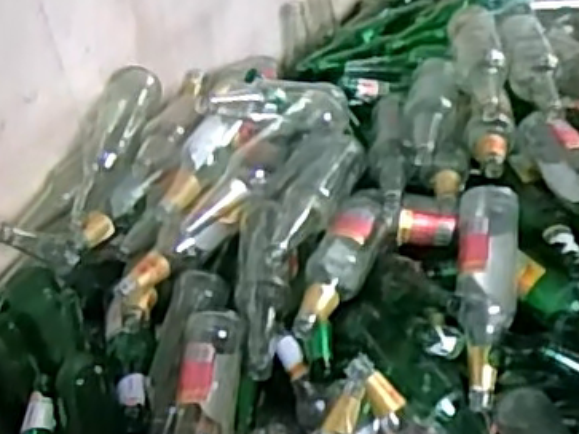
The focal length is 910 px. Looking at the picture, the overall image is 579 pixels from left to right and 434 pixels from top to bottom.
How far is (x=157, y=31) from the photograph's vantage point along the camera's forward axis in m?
1.350

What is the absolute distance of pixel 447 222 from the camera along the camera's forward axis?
1167mm

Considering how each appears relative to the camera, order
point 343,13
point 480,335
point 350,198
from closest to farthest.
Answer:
1. point 480,335
2. point 350,198
3. point 343,13

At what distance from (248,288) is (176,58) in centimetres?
46.7

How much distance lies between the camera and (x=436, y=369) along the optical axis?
1.070 meters

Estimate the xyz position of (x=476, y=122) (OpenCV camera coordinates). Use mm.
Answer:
(239, -121, 1187)

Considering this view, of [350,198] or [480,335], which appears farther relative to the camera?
[350,198]

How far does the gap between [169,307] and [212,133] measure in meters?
0.253

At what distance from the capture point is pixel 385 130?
1.292m

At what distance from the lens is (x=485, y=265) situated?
106.0cm

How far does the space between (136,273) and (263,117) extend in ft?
0.907

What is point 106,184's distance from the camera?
3.933 ft

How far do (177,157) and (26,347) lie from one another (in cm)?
31.8

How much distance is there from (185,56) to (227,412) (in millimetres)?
612

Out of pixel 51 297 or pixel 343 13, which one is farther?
pixel 343 13

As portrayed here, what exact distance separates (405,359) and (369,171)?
26.2 cm

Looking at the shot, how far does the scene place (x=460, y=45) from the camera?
1294 millimetres

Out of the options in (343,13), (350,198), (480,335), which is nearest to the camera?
(480,335)

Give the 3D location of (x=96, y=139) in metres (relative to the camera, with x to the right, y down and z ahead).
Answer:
(-0.260, -0.104, 1.223)

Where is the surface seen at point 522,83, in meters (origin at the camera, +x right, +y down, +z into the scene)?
(0.309, -0.176, 1.235)

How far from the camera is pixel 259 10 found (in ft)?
5.025

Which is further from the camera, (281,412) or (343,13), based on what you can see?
(343,13)

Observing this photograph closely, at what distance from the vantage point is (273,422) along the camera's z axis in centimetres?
106.1
